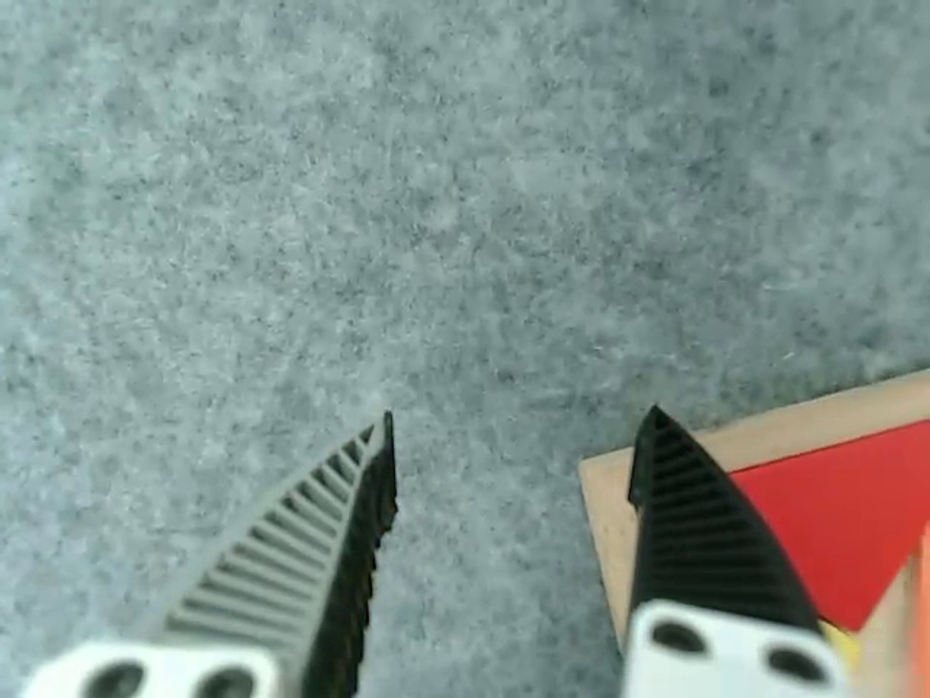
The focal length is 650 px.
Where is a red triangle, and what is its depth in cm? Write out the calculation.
Pixel: (844, 505)
Endpoints: (831, 447), (874, 606)
Apparent size = √((874 − 831)² + (606 − 447)²) = 165 px
Physical size ≈ 4.1 cm
Depth = focal length × physical size ÷ apparent size = 650 × 4.1 ÷ 165 = 16.2 cm
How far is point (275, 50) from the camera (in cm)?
15.1
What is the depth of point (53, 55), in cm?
14.7
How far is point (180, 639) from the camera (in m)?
0.077
